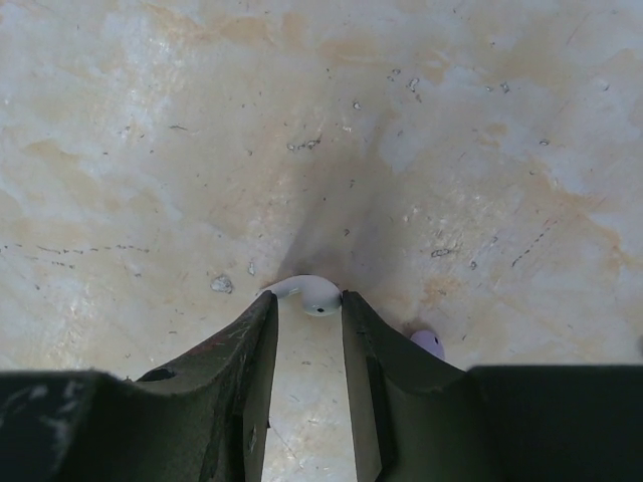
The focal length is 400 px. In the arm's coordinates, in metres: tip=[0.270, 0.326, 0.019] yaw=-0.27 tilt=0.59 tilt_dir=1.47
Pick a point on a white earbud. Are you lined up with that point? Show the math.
White earbud: at (319, 295)
Spot straight below the gripper: (311, 297)
Gap right in the image ≈ 0.003 m
Gap up in the image ≈ 0.001 m
Image right, in the arm's axes = (cos(yaw), sin(yaw)) = (cos(-0.27), sin(-0.27)) = (0.964, -0.267)
Image up, in the arm's axes = (-sin(yaw), cos(yaw)) = (0.267, 0.964)
Move = gap right × image right + gap up × image up = 0.003 × (0.964, -0.267) + 0.001 × (0.267, 0.964) = (0.003, 0.000) m
New position = tip + move = (0.270, 0.326) + (0.003, 0.000) = (0.273, 0.326) m
Length of the move = √(0.003² + 0.000²) = 0.003 m
Lined up (within 0.02 m)? 0.003 < 0.02, so yes
